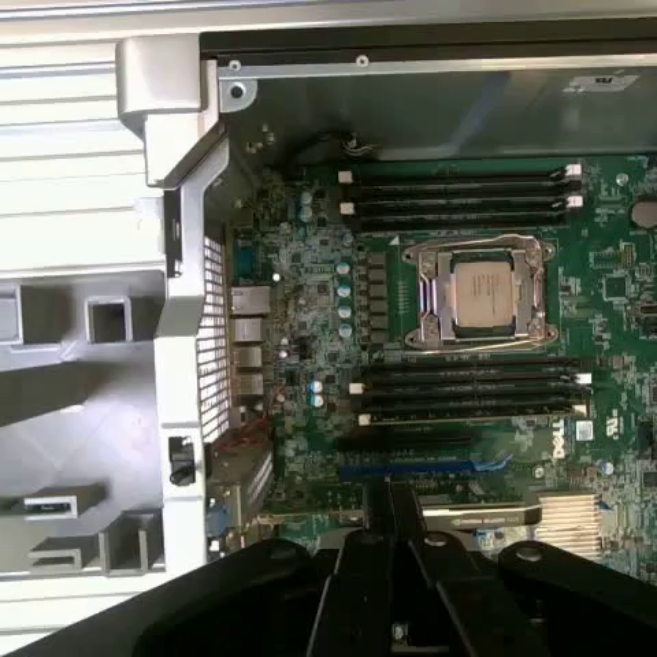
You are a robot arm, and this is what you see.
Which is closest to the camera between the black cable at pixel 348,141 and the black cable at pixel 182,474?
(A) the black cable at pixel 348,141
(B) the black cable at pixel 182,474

B

